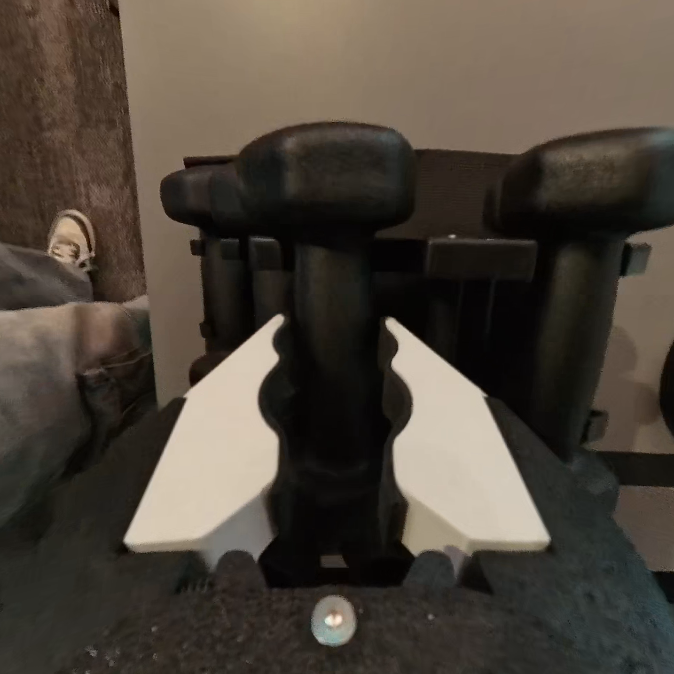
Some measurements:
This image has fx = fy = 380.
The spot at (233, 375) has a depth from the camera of 10.1 cm.
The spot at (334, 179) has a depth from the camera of 10.5 cm.
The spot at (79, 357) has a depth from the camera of 39.8 cm.
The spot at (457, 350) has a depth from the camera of 14.7 cm.
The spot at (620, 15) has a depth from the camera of 35.2 cm.
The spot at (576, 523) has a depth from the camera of 6.3 cm.
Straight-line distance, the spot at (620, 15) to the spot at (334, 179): 42.6 cm.
